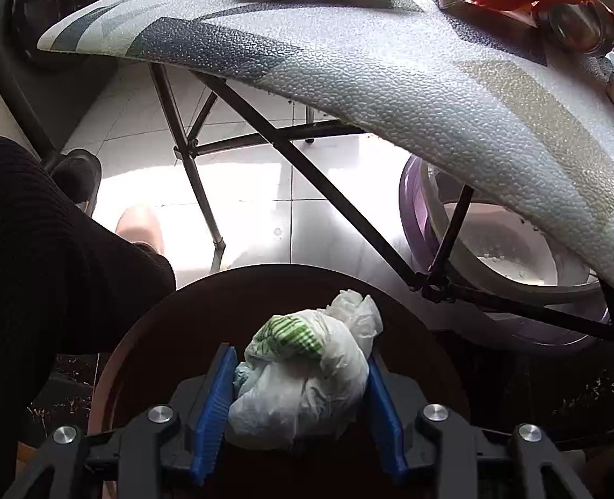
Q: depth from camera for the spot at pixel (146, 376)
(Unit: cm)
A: 20.8 centimetres
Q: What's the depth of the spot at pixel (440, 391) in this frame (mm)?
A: 198 millimetres
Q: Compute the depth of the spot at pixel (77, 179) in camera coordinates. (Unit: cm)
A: 68.0 centimetres
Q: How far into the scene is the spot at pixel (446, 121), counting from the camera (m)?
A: 0.097 metres
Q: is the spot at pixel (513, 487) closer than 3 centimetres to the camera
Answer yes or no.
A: No
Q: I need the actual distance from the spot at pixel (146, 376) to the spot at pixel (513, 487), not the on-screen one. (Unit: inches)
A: 9.1 inches
